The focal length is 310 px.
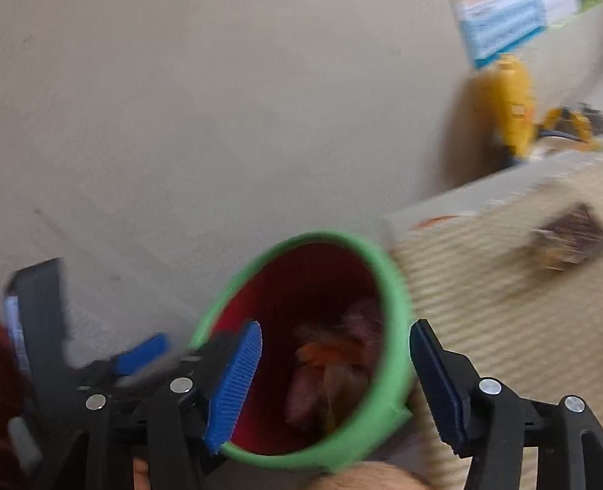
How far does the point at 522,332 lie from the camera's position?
0.190 meters

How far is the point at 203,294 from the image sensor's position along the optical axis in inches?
21.30

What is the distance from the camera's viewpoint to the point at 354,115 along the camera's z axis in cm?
47.1

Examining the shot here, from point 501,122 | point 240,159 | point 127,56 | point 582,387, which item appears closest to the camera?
point 582,387

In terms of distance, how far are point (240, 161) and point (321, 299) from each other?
0.754 feet

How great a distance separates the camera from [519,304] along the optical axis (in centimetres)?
20.4

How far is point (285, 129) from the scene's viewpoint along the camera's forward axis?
0.439 metres

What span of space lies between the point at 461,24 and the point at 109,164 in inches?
26.01

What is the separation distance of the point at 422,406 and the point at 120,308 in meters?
0.501

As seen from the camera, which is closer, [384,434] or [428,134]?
[384,434]

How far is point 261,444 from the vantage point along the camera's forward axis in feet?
0.955

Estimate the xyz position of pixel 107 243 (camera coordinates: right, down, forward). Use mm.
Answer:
(-303, -3, 410)

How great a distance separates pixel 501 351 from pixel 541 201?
0.161 m

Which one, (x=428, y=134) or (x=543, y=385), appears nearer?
(x=543, y=385)

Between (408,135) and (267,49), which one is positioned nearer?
(267,49)

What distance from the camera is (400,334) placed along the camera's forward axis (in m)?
0.211

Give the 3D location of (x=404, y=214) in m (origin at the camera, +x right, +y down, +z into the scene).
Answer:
(0.111, -0.033, 0.323)

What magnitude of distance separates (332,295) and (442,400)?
0.995 ft

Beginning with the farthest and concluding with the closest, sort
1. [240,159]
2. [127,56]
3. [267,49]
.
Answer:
1. [240,159]
2. [267,49]
3. [127,56]

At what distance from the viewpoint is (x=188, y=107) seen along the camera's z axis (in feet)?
1.192

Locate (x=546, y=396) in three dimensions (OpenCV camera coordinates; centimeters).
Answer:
(17.5, 11.2, 15.1)

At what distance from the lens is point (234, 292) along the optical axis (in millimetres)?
364

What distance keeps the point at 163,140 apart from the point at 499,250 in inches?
16.45
